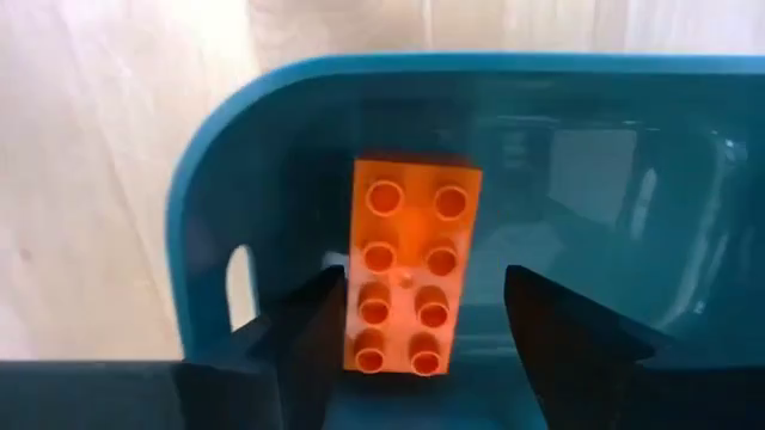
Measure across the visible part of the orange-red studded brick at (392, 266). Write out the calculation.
Physical size ≈ 3.0 cm
Edges: (350, 264), (464, 271)
Size in the image = √((464 - 350)² + (271 - 264)²) = 114 px
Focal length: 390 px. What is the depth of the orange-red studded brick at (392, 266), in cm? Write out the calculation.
Distance = focal length × physical size / size in the image = 390 × 3.0 / 114 = 10.3 cm
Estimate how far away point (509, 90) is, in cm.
11.9
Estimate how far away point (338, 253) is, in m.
0.131
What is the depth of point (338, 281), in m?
0.096
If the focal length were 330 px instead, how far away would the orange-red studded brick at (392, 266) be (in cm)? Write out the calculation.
Distance = focal length × physical size / size in the image = 330 × 3.0 / 114 = 8.7 cm
